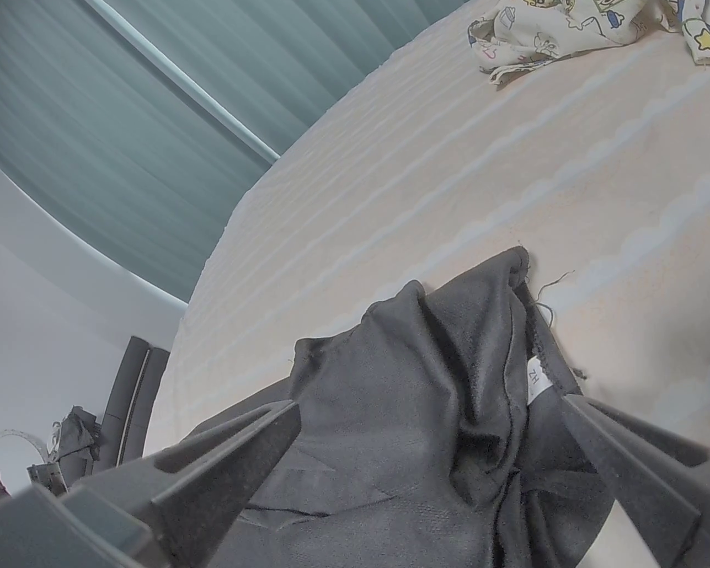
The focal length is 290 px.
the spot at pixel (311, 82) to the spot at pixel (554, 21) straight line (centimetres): 137.0
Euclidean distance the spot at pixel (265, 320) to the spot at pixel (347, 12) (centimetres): 142.8
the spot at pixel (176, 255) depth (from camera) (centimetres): 209.0
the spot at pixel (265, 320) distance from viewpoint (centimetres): 40.1
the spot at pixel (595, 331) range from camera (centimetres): 10.7
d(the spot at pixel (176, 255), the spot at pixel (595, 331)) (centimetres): 249.4
